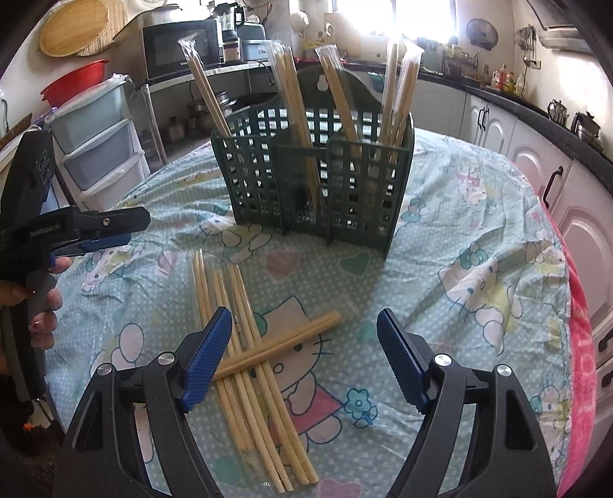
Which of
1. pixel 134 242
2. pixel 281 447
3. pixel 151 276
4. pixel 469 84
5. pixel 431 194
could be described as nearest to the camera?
pixel 281 447

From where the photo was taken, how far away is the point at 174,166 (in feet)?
1.38

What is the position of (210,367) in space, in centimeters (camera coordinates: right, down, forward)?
(-3.9, 4.8, 8.3)

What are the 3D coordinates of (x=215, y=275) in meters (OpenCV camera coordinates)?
(-0.083, 0.022, 0.208)

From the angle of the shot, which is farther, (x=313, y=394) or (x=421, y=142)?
(x=421, y=142)

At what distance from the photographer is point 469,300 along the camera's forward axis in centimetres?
16.7

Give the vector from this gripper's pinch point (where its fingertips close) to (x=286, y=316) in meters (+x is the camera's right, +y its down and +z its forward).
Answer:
(-0.015, 0.013, 0.048)

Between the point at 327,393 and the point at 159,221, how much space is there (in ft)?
0.95

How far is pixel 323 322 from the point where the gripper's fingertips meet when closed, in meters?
0.04

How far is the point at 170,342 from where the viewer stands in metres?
0.16

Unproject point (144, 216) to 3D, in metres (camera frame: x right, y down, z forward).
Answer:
(-0.121, -0.027, 0.147)

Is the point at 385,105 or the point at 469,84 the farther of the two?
the point at 469,84

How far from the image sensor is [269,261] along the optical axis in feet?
0.71

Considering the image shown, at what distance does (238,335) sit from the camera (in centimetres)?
16.7

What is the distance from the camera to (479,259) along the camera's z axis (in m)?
0.20

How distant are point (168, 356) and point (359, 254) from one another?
0.607 feet

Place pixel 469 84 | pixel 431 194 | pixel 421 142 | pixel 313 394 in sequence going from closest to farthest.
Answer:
pixel 313 394 < pixel 431 194 < pixel 421 142 < pixel 469 84

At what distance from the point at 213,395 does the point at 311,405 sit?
0.07 meters

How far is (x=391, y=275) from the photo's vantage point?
200 millimetres

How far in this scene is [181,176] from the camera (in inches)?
14.69

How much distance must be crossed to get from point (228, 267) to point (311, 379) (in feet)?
0.42

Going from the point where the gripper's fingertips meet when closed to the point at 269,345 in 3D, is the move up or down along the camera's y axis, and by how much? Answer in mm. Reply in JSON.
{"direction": "down", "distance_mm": 30}

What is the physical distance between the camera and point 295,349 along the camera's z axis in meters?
0.16

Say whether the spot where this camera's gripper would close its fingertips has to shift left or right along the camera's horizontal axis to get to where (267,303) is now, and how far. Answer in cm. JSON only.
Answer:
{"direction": "left", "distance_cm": 3.1}

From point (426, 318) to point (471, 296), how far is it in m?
0.05

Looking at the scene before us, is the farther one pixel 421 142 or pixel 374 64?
pixel 374 64

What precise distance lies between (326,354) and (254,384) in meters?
0.06
